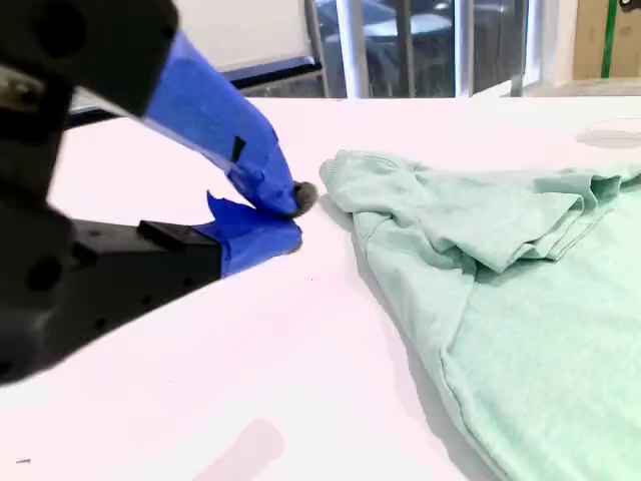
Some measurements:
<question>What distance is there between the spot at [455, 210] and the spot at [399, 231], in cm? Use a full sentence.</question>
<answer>A straight line from the spot at [455, 210] to the spot at [399, 231] would be 2.6 centimeters long.</answer>
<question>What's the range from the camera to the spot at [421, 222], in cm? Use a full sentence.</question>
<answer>The spot at [421, 222] lies at roughly 15.5 centimeters from the camera.</answer>
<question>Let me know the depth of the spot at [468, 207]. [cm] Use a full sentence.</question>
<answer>From where the picture was taken, the spot at [468, 207] is about 16.0 centimeters away.</answer>
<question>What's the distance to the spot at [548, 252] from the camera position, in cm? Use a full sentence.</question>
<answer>In this image, the depth of the spot at [548, 252] is roughly 13.6 centimeters.</answer>
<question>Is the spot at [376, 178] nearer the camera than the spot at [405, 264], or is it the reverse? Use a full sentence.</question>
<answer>Checking the spot at [376, 178] against the spot at [405, 264], the one with less depth is the spot at [405, 264].</answer>
